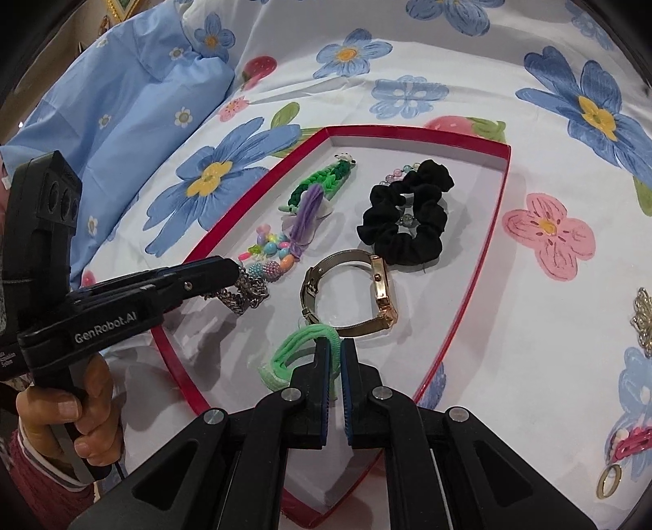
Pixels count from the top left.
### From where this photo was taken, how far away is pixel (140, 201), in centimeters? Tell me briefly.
The depth of pixel (140, 201) is 38.2 centimeters.

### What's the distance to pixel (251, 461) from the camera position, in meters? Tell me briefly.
Pixel (251, 461) lies at roughly 0.049 meters from the camera.

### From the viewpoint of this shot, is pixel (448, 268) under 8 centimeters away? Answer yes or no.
no

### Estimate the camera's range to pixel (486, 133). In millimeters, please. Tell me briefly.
The camera is separated from pixel (486, 133) by 185 millimeters.

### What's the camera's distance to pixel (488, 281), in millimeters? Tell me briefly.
Pixel (488, 281) sits 129 millimeters from the camera.

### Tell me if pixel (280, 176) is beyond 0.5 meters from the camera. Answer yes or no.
no

